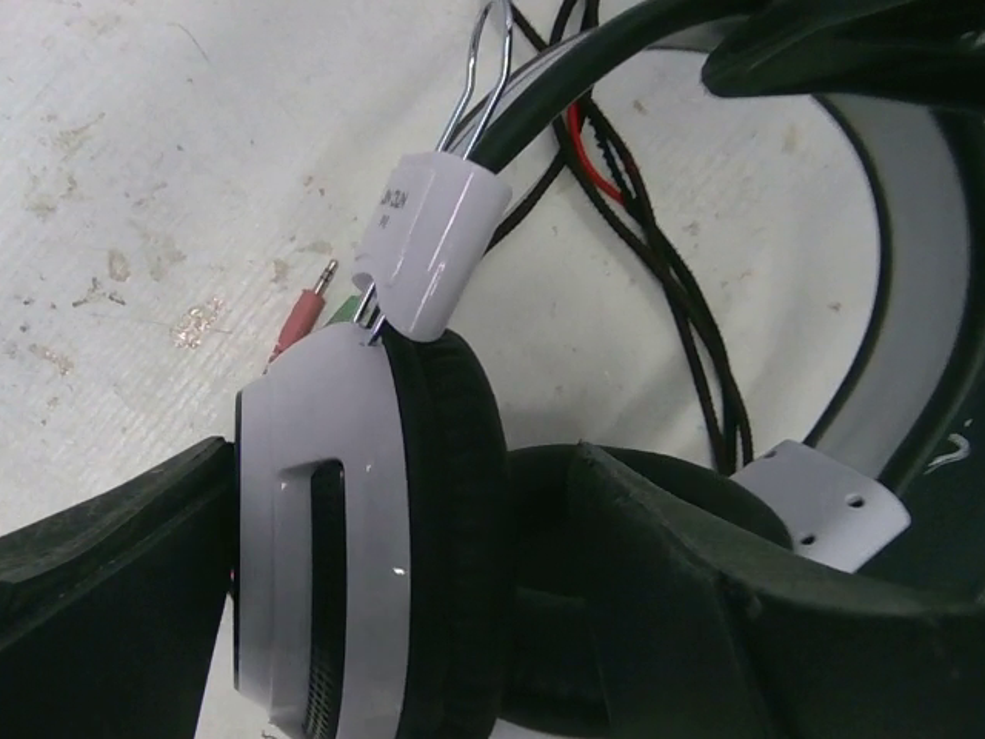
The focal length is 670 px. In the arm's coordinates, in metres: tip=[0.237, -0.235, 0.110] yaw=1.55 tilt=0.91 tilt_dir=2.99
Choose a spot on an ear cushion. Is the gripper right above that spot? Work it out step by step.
Ear cushion: at (456, 453)
Where the gripper would land: (399, 453)
Offset right in the image: about 0.007 m
Offset up in the image: about 0.003 m
Image right, in the arm's axes = (cos(yaw), sin(yaw)) = (cos(1.55), sin(1.55)) = (0.021, 1.000)
Image up, in the arm's axes = (-sin(yaw), cos(yaw)) = (-1.000, 0.021)
Move = offset right * image right + offset up * image up = 0.007 * (0.021, 1.000) + 0.003 * (-1.000, 0.021) = (-0.003, 0.007) m
Goal = tip + move = (0.237, -0.235) + (-0.003, 0.007) = (0.234, -0.228) m
Distance to move = sqrt((-0.003)^2 + 0.007^2) = 0.008 m
Lined up (within 0.02 m)? 0.008 < 0.02, so yes
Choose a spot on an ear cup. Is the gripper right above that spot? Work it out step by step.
Ear cup: at (550, 693)
Where the gripper would land: (399, 453)
Offset right in the image: about 0.028 m
Offset up in the image: about -0.045 m
Image right, in the arm's axes = (cos(yaw), sin(yaw)) = (cos(1.55), sin(1.55)) = (0.021, 1.000)
Image up, in the arm's axes = (-sin(yaw), cos(yaw)) = (-1.000, 0.021)
Move = offset right * image right + offset up * image up = 0.028 * (0.021, 1.000) + (-0.045) * (-1.000, 0.021) = (0.046, 0.027) m
Goal = tip + move = (0.237, -0.235) + (0.046, 0.027) = (0.283, -0.208) m
Distance to move = sqrt(0.046^2 + 0.027^2) = 0.053 m
Lined up (within 0.02 m)? 0.053 >= 0.02, so no
